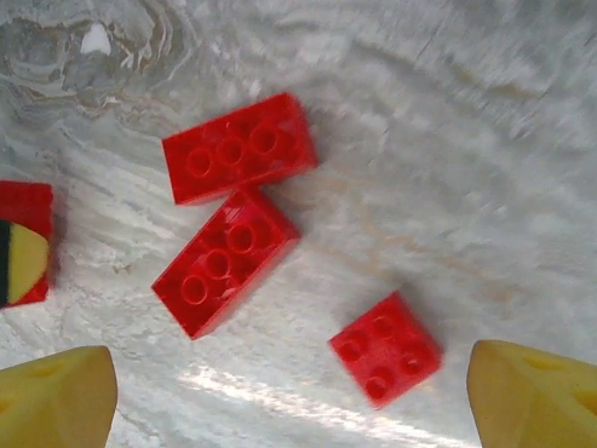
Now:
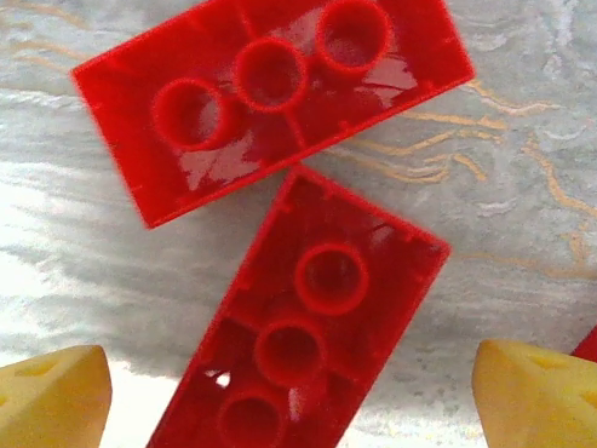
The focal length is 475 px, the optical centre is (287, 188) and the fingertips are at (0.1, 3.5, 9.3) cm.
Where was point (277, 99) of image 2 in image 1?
[234, 160]
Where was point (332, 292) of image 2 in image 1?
[239, 243]
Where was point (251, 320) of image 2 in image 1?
[205, 245]
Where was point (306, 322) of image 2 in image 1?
[226, 253]
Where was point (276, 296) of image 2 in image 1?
[217, 238]
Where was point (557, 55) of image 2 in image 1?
[376, 157]
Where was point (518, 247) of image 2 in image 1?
[344, 250]
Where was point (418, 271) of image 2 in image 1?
[274, 242]
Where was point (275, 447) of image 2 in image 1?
[200, 303]
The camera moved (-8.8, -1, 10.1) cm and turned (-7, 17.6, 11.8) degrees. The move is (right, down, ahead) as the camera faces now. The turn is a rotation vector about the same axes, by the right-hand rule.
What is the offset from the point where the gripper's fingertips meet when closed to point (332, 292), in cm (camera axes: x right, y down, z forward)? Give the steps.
Same point in image 1: (239, 243)
Lens distortion: small
Corrected for the turn = (239, 243) rotated by (7, -17.6, -11.8) degrees = (91, 212)
Parallax in x = 91 − 332 = -241 px
Pixels from centre = 91 − 287 = -196 px
Depth = (focal length × move right − pixels from centre × move ahead) ÷ parallax = (475 × (-8.8) − (-196) × 10.1) ÷ (-241) = (-4180 − (-1979.6)) ÷ (-241) = -2200.4 ÷ (-241) = 9.1 cm
Right of the camera = (x − centre x) × depth ÷ focal length = (332 − 287) × 9.1 ÷ 475 = 0.9 cm
Down from the camera = (y − centre y) × depth ÷ focal length = (292 − 188) × 9.1 ÷ 475 = 2.0 cm
From the fingertips = (right, down, depth) − fingertips = (0.9, 2.0, 9.1) − (0.1, 3.5, 9.3) = (0.8, -1.5, -0.2) cm
Is that point where the fingertips would close? maybe
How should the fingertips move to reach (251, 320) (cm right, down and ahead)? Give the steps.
Same point in image 1: (205, 245)
Lens distortion: small
Corrected for the turn = (205, 245) rotated by (7, -17.6, -11.8) degrees = (53, 223)
Parallax in x = 53 − 251 = -198 px
Pixels from centre = 53 − 287 = -234 px
Depth = (focal length × move right − pixels from centre × move ahead) ÷ parallax = (475 × (-8.8) − (-234) × 10.1) ÷ (-198) = (-4180 − (-2363.4)) ÷ (-198) = -1816.6 ÷ (-198) = 9.2 cm
Right of the camera = (x − centre x) × depth ÷ focal length = (251 − 287) × 9.2 ÷ 475 = -0.7 cm
Down from the camera = (y − centre y) × depth ÷ focal length = (320 − 188) × 9.2 ÷ 475 = 2.6 cm
From the fingertips = (right, down, depth) − fingertips = (-0.7, 2.6, 9.2) − (0.1, 3.5, 9.3) = (-0.8, -0.9, -0.1) cm
Is that point where the fingertips would close? yes
